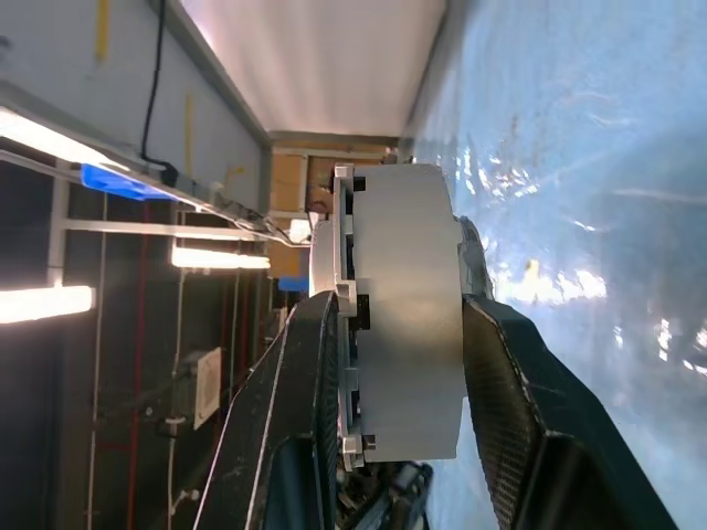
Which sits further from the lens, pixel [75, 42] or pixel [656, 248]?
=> Pixel [75, 42].
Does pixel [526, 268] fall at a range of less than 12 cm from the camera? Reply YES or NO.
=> NO.
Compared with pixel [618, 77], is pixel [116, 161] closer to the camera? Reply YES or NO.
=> NO.
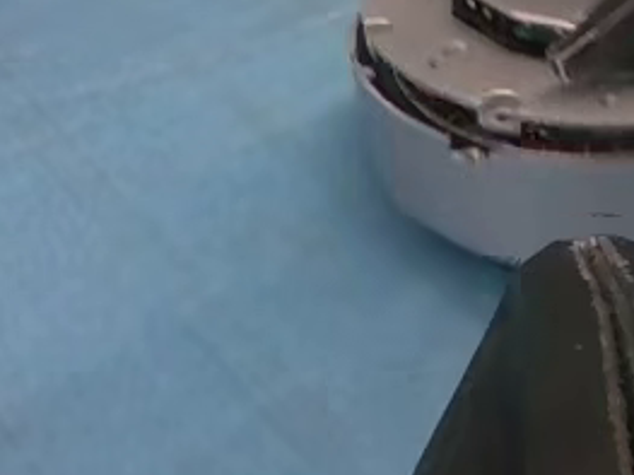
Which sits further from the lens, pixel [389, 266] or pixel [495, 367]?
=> Pixel [389, 266].
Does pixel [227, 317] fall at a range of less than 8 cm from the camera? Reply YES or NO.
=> NO.
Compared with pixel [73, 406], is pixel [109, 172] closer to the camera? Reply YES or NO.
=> NO.
